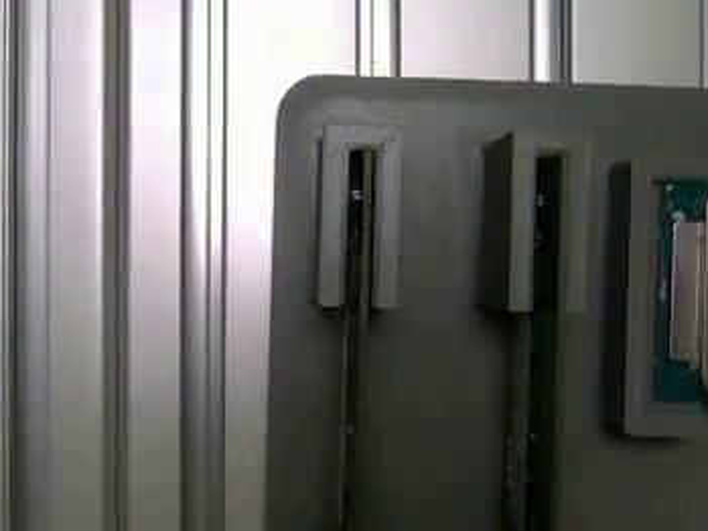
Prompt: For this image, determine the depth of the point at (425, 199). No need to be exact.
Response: ~18cm.

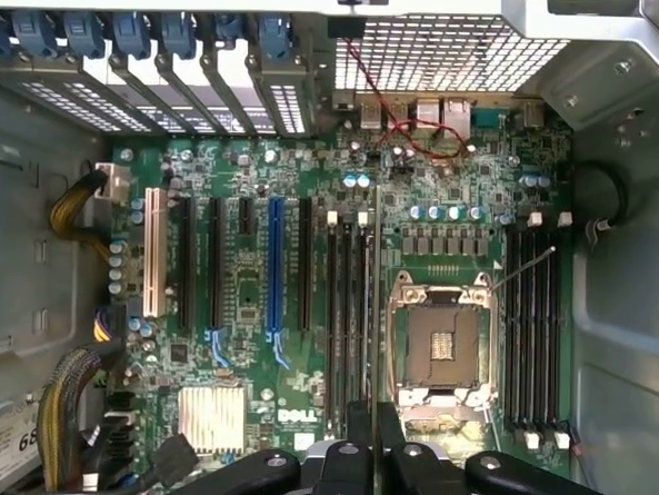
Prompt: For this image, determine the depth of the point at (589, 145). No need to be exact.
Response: ~28cm.

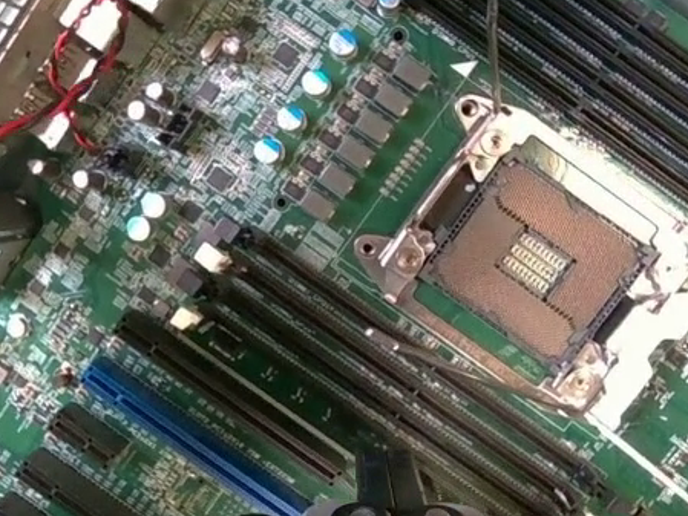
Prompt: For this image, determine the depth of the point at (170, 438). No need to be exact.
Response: ~20cm.

